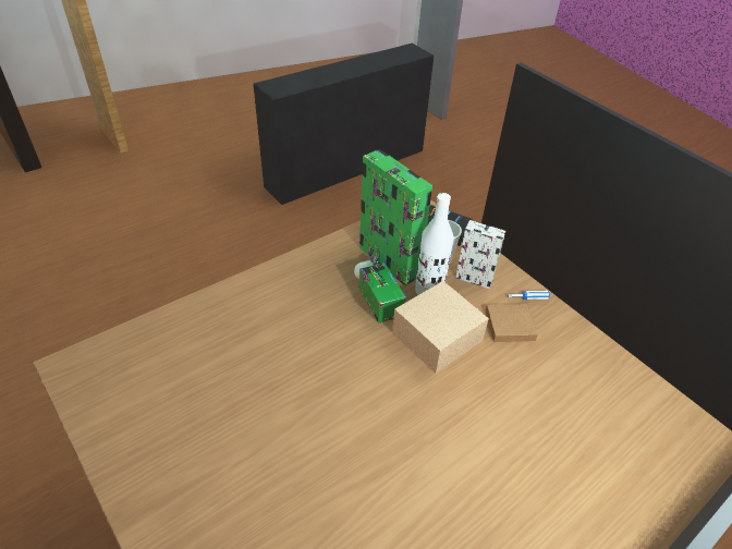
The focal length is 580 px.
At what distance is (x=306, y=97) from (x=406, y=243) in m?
1.347

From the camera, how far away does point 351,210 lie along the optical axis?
9.263ft

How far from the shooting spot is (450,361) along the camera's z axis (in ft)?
4.415

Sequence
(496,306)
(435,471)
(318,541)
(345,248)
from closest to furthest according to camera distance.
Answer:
1. (318,541)
2. (435,471)
3. (496,306)
4. (345,248)

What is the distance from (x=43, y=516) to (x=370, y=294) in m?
1.175

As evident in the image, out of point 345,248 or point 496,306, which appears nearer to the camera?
point 496,306

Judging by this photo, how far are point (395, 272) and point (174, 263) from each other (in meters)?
1.316

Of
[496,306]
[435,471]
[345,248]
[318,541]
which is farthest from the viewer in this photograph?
[345,248]

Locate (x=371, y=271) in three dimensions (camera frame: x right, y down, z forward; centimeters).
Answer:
(1.6, -0.7, 146.7)

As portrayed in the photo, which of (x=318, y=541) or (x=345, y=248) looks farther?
(x=345, y=248)

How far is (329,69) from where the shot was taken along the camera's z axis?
2676 millimetres

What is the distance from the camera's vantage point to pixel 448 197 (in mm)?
1317

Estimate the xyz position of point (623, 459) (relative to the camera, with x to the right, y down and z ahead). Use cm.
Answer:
(54.0, 38.7, 118.7)

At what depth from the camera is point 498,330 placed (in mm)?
1399

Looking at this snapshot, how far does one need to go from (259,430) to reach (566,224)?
3.840 ft

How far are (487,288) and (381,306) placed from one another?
320 mm

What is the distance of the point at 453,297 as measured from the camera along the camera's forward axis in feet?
4.560

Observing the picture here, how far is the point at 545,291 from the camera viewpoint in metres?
1.505

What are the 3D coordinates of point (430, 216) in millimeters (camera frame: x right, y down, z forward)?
(189, -169, 1685)

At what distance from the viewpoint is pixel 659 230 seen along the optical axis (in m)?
1.573

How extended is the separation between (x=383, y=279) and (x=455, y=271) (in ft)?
0.789

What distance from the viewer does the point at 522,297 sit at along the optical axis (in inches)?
59.37

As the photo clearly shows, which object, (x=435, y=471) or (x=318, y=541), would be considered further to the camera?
(x=435, y=471)
